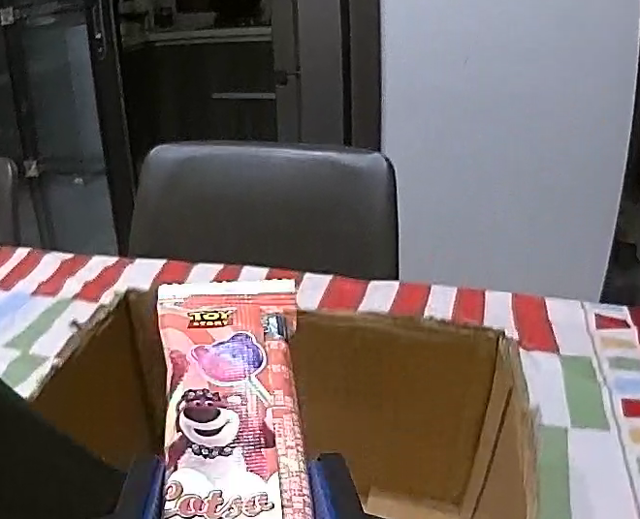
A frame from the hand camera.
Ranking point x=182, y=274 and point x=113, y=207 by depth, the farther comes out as point x=113, y=207.
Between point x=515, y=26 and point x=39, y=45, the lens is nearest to point x=515, y=26.
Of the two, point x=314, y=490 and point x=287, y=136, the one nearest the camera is point x=314, y=490.
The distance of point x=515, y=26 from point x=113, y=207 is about 1.24 meters.
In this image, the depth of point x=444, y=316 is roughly 0.62 meters.
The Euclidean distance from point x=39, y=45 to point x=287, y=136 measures 0.81 meters.
